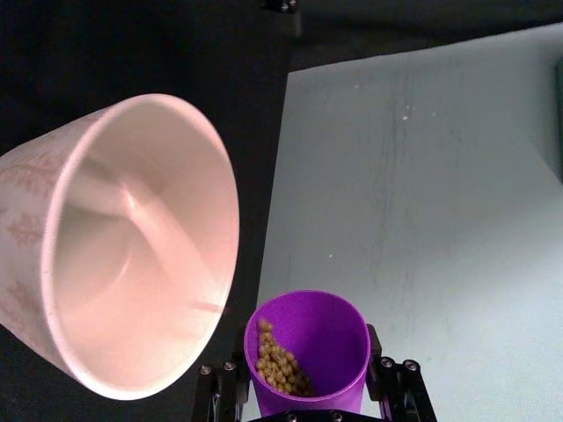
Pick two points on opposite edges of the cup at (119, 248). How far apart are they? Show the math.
True span: about 11.2 cm
Edge pixels: (119, 103), (119, 398)
Span in the image = 398 - 103 = 295 px
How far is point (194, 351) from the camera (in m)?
0.184
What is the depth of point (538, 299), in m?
0.619
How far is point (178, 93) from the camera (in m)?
0.286
